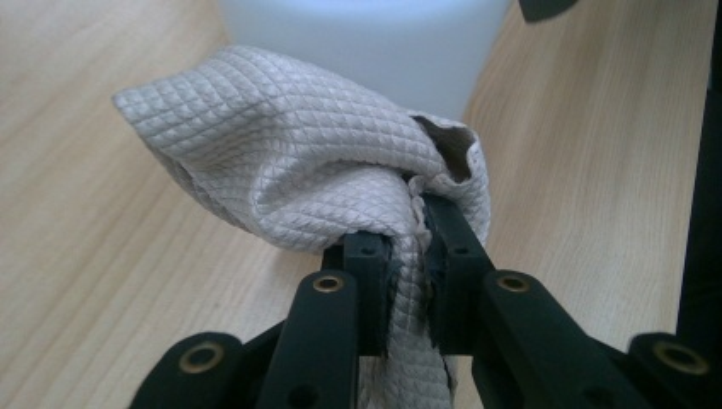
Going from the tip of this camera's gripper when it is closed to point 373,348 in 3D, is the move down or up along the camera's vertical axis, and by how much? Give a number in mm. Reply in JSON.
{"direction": "down", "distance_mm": 22}

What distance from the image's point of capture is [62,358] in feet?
0.52

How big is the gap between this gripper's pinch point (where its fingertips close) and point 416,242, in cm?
2.6

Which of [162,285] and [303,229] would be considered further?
[162,285]

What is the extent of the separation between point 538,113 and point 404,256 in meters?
0.17

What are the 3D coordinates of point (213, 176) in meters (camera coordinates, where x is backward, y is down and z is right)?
(-0.089, -0.007, -0.036)

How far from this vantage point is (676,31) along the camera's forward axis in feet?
0.76

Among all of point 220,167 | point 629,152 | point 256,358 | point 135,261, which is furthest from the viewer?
point 629,152

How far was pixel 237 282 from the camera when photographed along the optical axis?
0.562 ft

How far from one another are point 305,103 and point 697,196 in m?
0.26

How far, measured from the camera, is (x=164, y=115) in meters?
0.08

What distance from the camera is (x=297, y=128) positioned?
0.256ft

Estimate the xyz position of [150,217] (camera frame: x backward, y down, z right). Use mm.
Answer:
(-182, 6, -104)

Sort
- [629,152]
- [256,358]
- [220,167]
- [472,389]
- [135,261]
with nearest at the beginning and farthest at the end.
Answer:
[256,358], [220,167], [472,389], [135,261], [629,152]

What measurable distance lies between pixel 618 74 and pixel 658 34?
4.5 centimetres

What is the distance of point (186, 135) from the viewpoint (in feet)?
0.26

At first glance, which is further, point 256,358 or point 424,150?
point 424,150

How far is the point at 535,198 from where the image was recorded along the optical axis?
18.8 cm

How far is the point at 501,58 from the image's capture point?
222 millimetres

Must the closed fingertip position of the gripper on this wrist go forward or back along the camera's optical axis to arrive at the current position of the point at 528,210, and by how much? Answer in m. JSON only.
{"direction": "forward", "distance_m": 0.072}

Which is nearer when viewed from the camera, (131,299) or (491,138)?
(131,299)

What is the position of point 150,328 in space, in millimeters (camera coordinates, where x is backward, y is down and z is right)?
(-163, 55, -94)

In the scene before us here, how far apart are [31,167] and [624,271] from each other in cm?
30.2

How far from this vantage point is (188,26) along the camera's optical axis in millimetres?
228

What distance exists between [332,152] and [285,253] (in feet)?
0.35

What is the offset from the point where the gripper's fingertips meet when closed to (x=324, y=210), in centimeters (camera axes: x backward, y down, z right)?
(2.9, -0.6, -1.8)

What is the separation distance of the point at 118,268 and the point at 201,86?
0.14 metres
